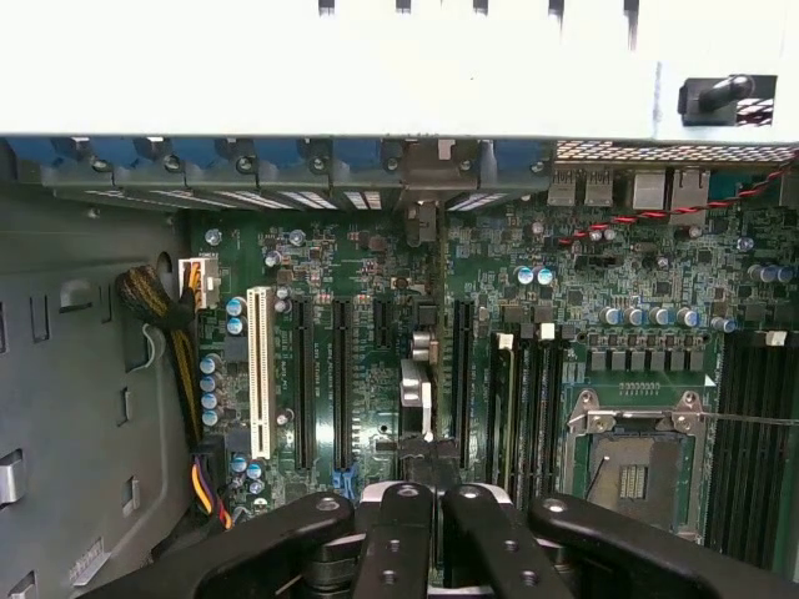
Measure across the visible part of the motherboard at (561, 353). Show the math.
Real size ≈ 30.7 cm
Edge pixels: (198, 329), (784, 368)
Size in pixels = √((784 - 198)² + (368 - 329)²) = 587 px
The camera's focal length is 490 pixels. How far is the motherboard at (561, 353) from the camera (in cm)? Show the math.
Distance = focal length × real size / size in pixels = 490 × 30.7 / 587 = 25.6 cm
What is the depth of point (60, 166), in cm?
13.4
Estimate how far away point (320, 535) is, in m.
0.093
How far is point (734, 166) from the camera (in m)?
0.216
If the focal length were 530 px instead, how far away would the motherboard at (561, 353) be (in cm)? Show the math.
Distance = focal length × real size / size in pixels = 530 × 30.7 / 587 = 27.7 cm
